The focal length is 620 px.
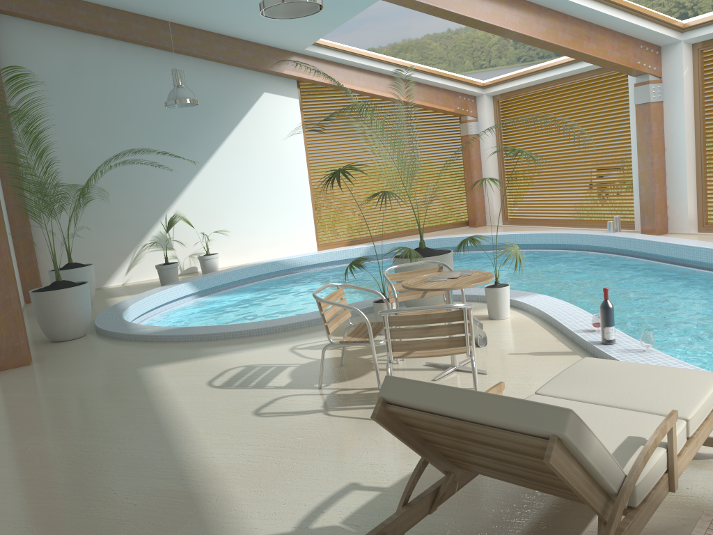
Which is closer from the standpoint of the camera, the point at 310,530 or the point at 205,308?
the point at 310,530

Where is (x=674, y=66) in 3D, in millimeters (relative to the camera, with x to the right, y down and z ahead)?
(5073, -3206, 9855)

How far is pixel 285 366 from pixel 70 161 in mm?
7936

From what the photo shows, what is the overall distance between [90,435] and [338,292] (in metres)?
2.09

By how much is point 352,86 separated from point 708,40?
21.7 ft

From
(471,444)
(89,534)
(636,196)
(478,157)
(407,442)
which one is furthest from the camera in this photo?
(478,157)

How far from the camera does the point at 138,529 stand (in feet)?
9.87

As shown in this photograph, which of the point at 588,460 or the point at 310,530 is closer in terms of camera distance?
the point at 588,460

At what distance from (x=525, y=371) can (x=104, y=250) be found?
9.31 metres

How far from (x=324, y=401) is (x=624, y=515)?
8.48ft

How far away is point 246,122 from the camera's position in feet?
41.2

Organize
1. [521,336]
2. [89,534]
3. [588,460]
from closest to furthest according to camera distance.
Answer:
[588,460]
[89,534]
[521,336]

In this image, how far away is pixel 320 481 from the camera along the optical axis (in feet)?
10.8

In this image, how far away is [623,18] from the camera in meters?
9.09

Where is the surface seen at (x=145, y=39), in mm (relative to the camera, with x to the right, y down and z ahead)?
(-3857, -4176, 11307)

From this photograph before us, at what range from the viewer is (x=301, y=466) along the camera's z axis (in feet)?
11.4

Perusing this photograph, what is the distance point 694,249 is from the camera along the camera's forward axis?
8.55 meters

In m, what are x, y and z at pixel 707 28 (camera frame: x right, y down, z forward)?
(5.27, -3.59, 9.27)

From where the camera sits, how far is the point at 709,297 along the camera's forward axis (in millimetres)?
7080

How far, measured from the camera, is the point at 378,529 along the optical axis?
2194 millimetres

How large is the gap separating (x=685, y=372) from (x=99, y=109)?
11.0m

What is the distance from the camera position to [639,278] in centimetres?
843

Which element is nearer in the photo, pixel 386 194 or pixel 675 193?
pixel 386 194
